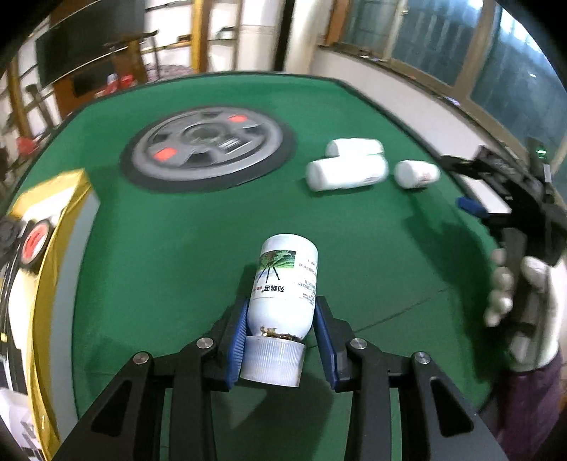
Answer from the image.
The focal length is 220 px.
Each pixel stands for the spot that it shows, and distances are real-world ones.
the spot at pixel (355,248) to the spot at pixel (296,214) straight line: 6 cm.
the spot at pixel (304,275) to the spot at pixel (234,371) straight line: 6 cm.
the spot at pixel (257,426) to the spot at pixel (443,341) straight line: 16 cm.
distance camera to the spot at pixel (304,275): 11 cm.
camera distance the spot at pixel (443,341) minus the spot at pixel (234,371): 6 cm.
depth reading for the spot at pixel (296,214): 19 cm.
